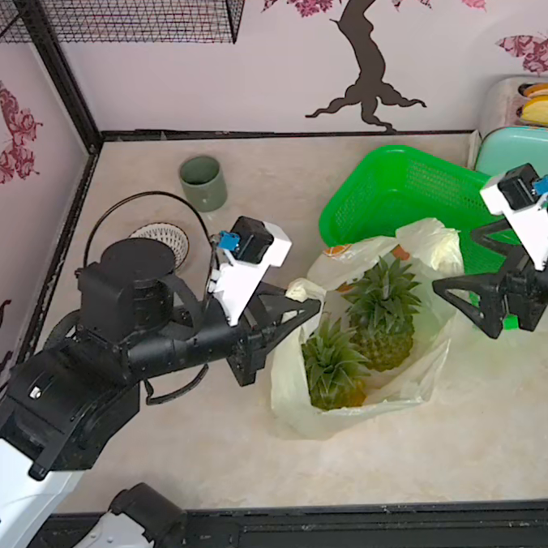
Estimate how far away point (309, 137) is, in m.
1.241
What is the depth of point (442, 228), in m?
0.612
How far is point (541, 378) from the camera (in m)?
0.901
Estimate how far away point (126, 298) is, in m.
0.444
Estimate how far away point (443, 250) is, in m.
0.593
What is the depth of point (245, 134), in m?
1.308
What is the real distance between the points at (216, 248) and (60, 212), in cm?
80.8
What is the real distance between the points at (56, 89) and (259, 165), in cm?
41.2
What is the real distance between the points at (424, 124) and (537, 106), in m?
0.301
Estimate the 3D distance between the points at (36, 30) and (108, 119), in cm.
29.5
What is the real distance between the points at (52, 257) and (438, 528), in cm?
81.7
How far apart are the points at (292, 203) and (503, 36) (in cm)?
50.9
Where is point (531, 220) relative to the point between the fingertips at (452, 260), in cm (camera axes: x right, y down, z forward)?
5.1, -4.8, -10.5
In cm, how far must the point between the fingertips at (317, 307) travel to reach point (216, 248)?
15.0
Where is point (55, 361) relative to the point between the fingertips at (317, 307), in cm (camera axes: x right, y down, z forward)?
-19.4, 1.1, -15.2
